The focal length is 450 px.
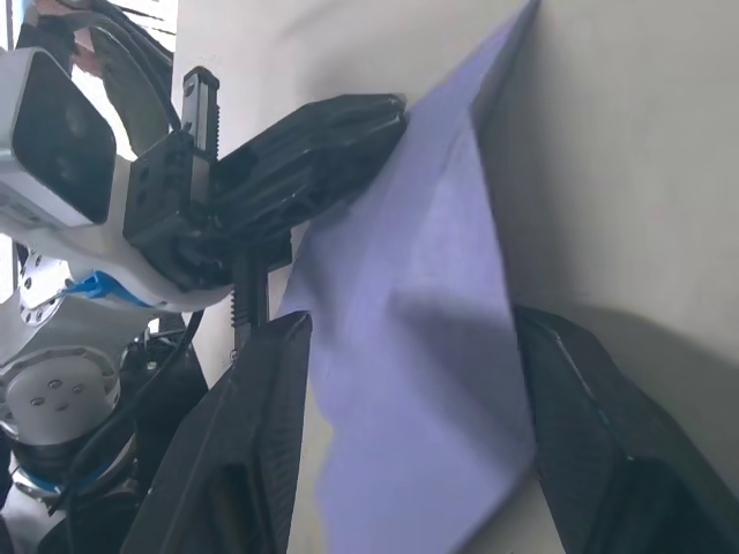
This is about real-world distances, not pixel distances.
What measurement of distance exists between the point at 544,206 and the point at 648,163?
0.022 meters

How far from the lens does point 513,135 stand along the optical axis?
108 millimetres

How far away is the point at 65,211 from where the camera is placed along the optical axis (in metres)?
0.127

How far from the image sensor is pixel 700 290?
0.077m

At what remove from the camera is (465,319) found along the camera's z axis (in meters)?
0.089

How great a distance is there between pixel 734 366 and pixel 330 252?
0.363ft

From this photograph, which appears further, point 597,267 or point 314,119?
point 314,119

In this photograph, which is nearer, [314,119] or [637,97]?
[637,97]

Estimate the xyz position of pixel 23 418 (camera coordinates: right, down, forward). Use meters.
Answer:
(-0.172, 0.072, 0.222)

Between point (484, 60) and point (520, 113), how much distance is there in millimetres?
15

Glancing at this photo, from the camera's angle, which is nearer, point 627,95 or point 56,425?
point 627,95

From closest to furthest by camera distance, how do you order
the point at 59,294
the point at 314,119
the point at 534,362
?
the point at 534,362 → the point at 314,119 → the point at 59,294

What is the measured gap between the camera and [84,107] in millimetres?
139

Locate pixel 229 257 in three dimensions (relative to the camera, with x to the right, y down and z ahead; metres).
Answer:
(-0.051, -0.006, 0.164)

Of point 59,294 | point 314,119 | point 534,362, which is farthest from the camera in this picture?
point 59,294

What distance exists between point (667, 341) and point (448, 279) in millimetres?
41

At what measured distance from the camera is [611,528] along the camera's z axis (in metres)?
0.061

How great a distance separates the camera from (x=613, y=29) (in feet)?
0.291

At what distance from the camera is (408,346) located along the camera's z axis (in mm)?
106

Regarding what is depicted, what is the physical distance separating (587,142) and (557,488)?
67mm

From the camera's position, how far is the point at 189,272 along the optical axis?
167 mm

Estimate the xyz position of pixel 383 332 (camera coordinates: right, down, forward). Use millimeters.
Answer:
(4, 15, 115)

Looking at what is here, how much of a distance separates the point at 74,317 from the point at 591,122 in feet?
0.721
